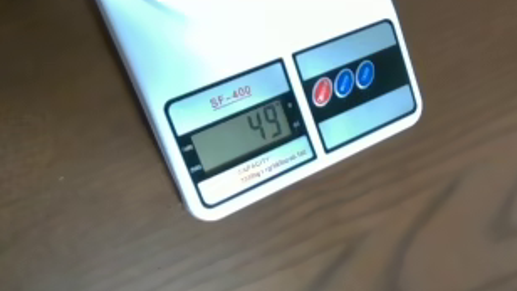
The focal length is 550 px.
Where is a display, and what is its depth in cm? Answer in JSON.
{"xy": [255, 128], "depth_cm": 27.6}
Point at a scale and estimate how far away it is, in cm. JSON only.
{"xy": [262, 51], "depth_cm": 27.5}
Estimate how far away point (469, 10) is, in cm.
35.7
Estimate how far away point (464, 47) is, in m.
0.35
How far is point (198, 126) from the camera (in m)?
0.26
